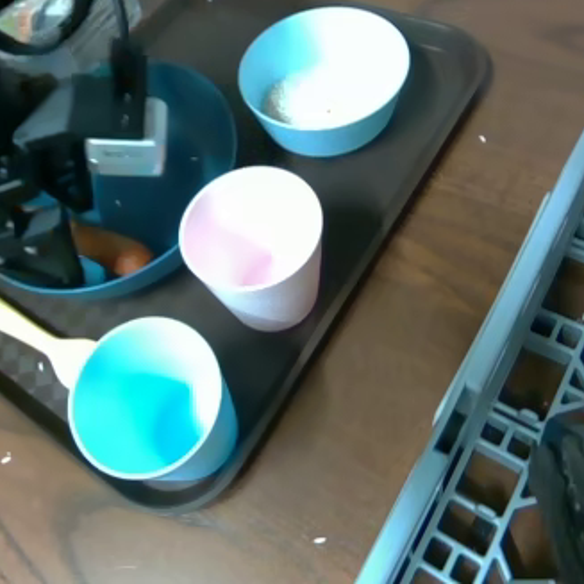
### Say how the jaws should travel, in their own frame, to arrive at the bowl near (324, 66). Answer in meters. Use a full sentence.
Relative to the gripper's fingertips, the bowl near (324, 66) is positioned 0.06 m right, 0.02 m up and 0.40 m forward.

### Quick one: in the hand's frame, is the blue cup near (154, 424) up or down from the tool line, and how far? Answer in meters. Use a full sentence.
For the arm to point straight at the blue cup near (154, 424), its up/down shift in the gripper's frame is 0.15 m down.

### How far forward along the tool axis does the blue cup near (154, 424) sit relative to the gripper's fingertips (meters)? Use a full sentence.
Along the gripper's pointing direction, the blue cup near (154, 424) lies ahead of the fingertips by 0.19 m.

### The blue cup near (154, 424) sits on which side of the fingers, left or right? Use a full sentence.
To line up with the blue cup near (154, 424), the gripper must shift left.

